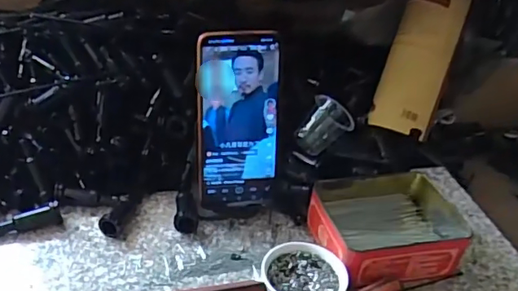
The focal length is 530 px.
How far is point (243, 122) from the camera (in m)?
0.497
